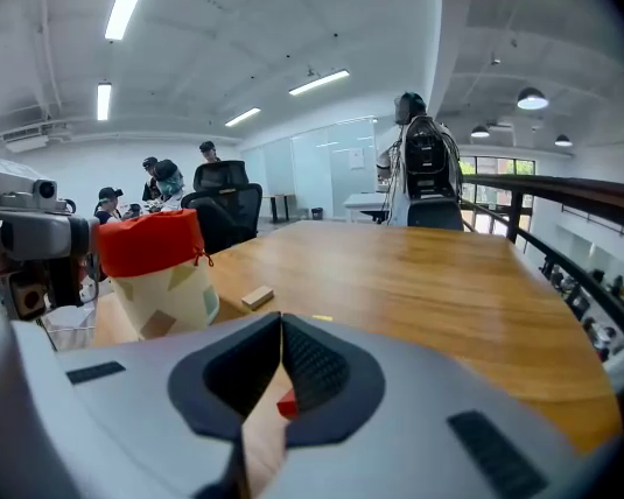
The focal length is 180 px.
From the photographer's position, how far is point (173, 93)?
226.8cm

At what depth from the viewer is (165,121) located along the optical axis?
9.058ft

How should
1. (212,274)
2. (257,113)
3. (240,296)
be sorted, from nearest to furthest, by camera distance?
(240,296) < (212,274) < (257,113)

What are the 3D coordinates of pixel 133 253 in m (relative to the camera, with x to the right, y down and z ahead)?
(-0.229, 0.012, 0.161)

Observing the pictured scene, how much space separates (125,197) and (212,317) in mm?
4608

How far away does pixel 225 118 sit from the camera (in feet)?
13.234

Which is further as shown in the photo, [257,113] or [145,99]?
[257,113]

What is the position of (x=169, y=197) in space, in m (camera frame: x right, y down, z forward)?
(-1.008, -0.356, 0.974)

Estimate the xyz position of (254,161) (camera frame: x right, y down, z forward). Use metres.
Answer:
(-1.747, -2.760, 4.886)

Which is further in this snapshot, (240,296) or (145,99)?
(145,99)

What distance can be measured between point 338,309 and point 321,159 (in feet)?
14.856

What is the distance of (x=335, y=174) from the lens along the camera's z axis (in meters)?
4.160

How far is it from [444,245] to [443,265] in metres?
0.158

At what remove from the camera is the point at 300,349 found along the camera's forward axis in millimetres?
91

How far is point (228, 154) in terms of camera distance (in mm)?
4615

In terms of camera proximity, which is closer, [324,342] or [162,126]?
[324,342]

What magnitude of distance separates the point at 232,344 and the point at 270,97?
212.01 inches

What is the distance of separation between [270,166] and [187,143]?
8.089 feet

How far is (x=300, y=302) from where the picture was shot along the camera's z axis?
34.3 cm

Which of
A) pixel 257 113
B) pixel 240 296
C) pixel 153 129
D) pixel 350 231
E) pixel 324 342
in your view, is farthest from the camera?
pixel 257 113

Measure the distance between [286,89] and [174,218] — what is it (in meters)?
4.971

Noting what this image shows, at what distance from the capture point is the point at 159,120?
2.628 metres

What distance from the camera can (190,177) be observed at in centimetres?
374.4
